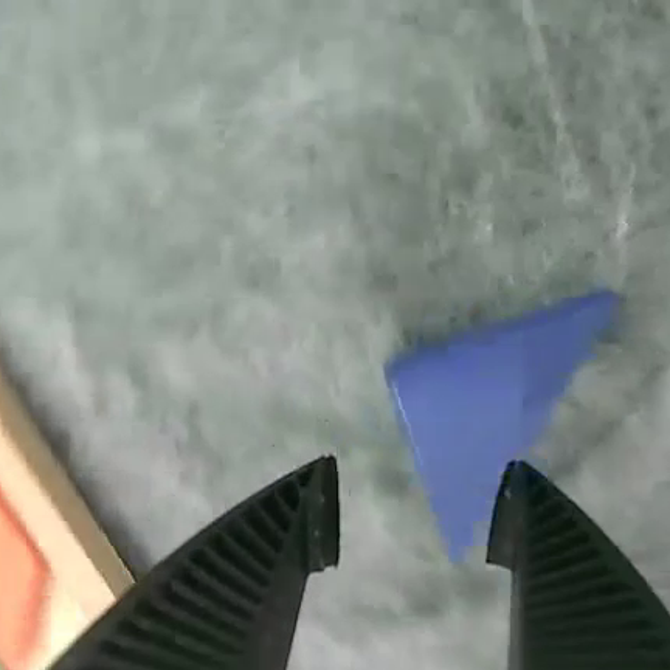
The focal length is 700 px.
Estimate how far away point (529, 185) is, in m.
0.138
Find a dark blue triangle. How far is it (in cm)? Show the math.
Position in the image: (495, 388)
Endpoints: (410, 352), (541, 430)
Apparent size = √((541 − 410)² + (430 − 352)²) = 152 px
Physical size ≈ 3.3 cm
Depth = focal length × physical size ÷ apparent size = 700 × 3.3 ÷ 152 = 15.2 cm
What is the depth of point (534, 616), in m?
0.091
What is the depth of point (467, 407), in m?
0.147
